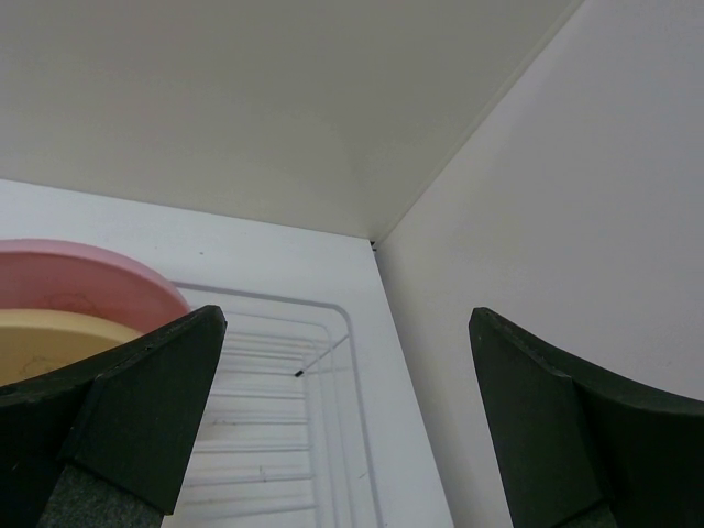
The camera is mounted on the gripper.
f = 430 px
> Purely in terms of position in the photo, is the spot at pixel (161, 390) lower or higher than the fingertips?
lower
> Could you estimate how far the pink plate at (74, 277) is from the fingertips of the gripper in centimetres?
25.9
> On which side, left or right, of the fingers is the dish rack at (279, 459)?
left
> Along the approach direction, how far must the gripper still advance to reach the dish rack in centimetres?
5.4
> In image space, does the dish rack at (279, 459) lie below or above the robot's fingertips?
below
